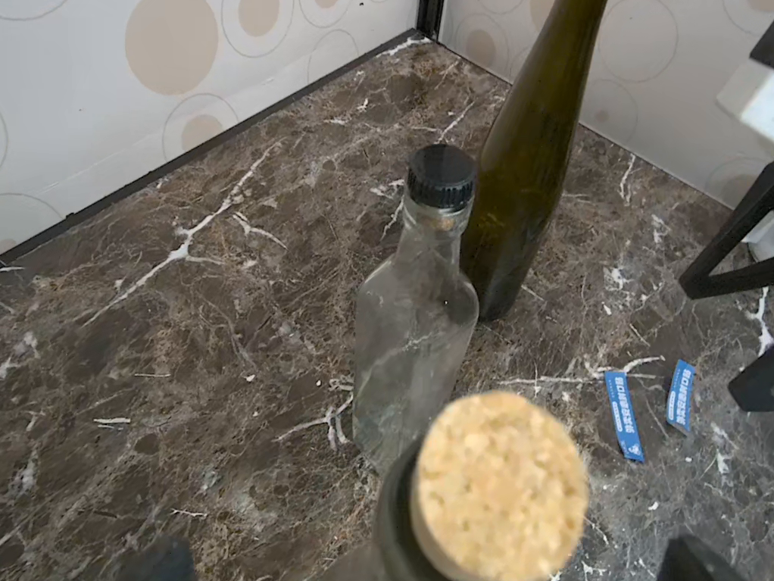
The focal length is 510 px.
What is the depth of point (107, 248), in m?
0.483
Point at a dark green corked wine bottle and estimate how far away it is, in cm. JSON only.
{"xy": [530, 139], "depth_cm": 35.0}
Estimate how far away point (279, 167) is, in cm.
57.9
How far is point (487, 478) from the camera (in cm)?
6.4
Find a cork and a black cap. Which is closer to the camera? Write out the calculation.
Cork: at (500, 480), depth ≈ 6.4 cm
Black cap: at (439, 171), depth ≈ 20.3 cm
Comparison: 6.4 < 20.3
Closer to the camera: cork
